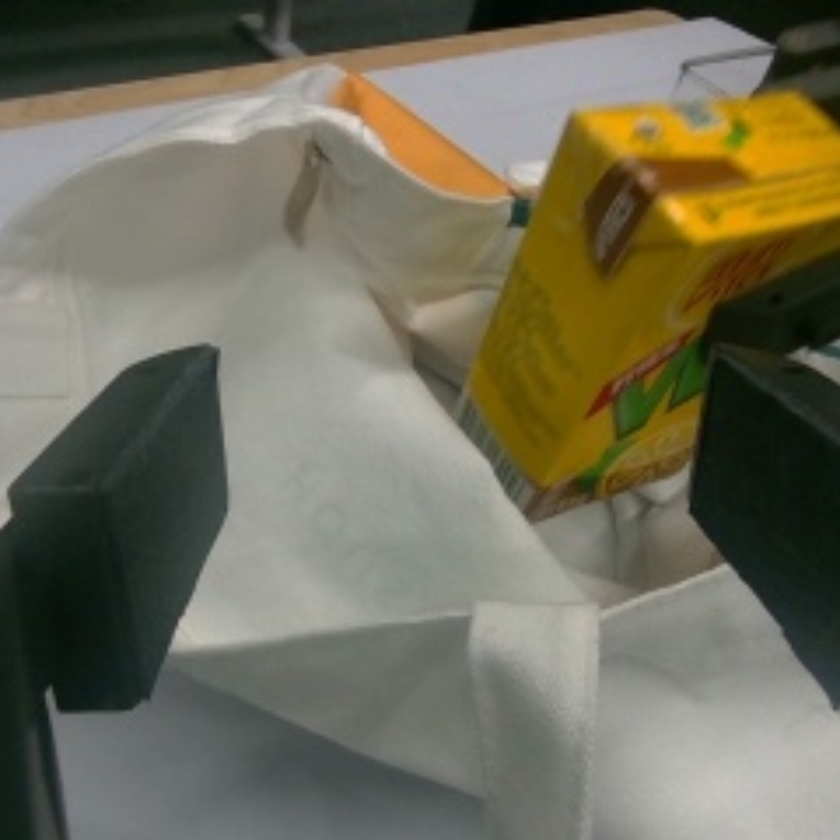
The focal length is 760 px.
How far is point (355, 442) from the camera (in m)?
0.191
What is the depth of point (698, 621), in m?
0.156
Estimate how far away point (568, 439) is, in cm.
18.8
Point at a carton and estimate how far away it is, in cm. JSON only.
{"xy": [652, 295], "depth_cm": 15.4}
